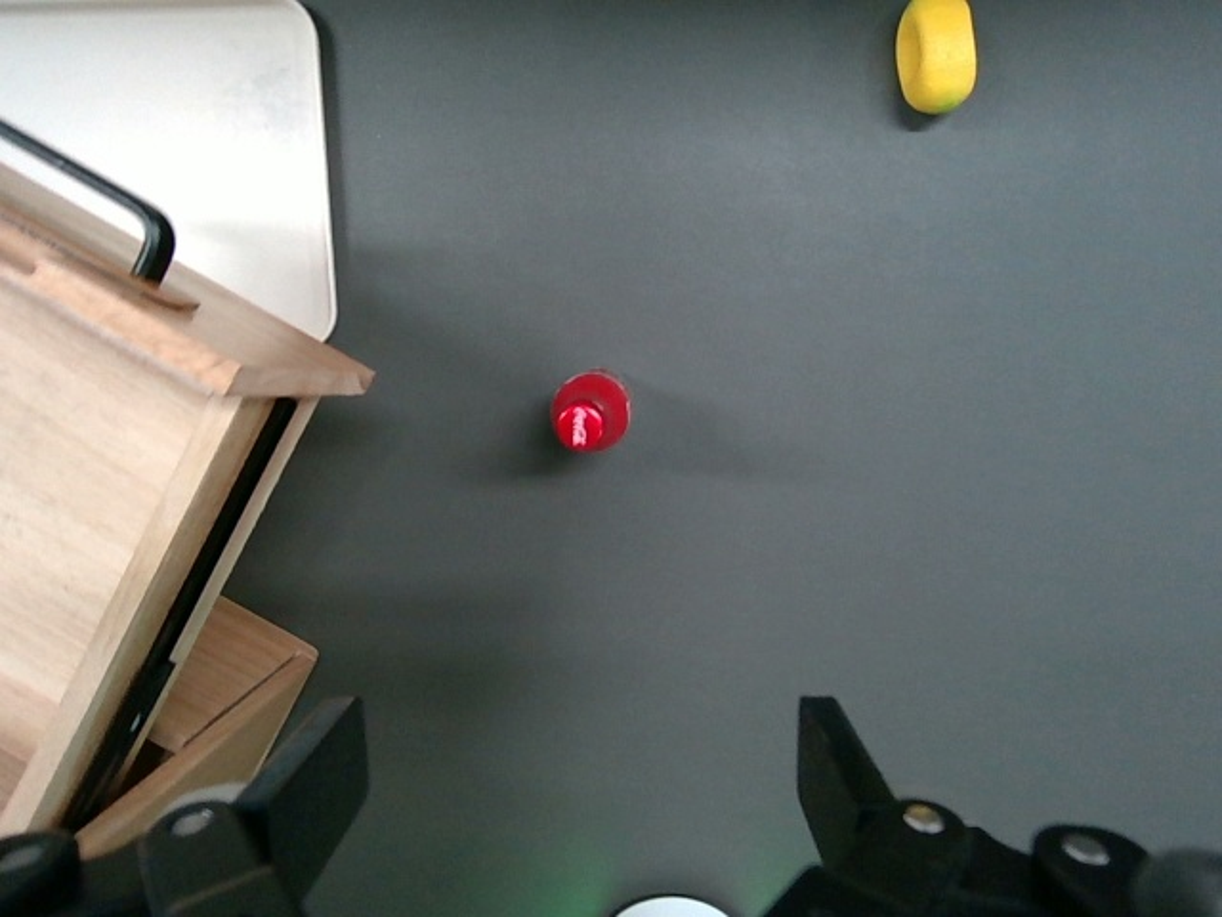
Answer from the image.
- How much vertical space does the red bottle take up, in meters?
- 0.206 m
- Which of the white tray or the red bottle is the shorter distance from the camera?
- the red bottle
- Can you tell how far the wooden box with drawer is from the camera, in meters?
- 0.323 m
